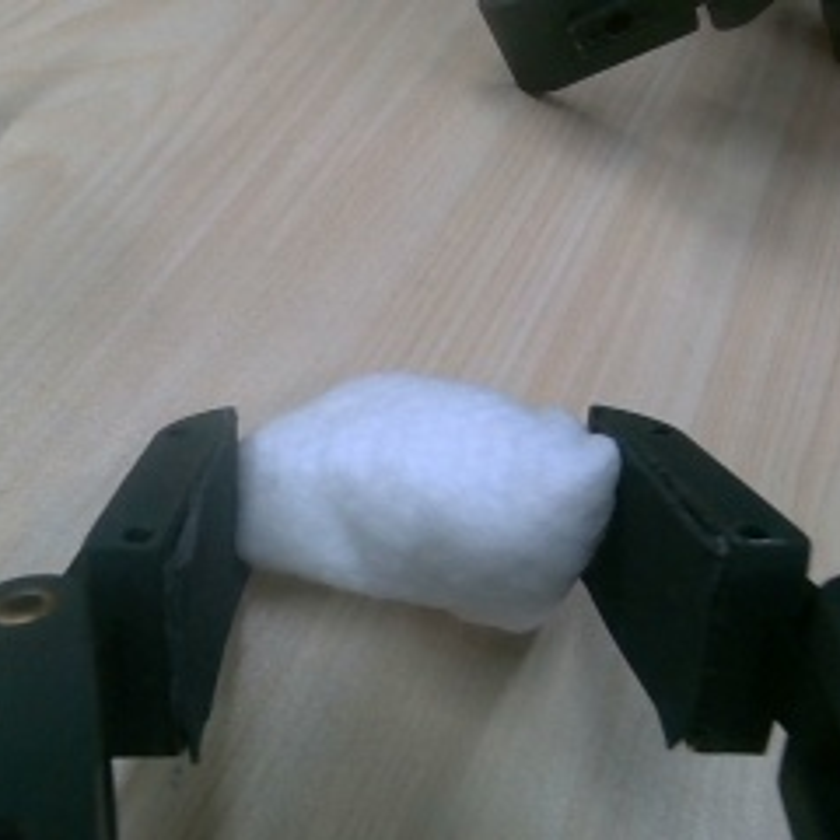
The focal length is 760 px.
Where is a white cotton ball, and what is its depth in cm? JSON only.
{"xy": [421, 495], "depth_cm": 8.1}
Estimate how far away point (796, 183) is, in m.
0.173
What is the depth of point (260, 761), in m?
0.097
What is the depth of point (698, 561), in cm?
7.0
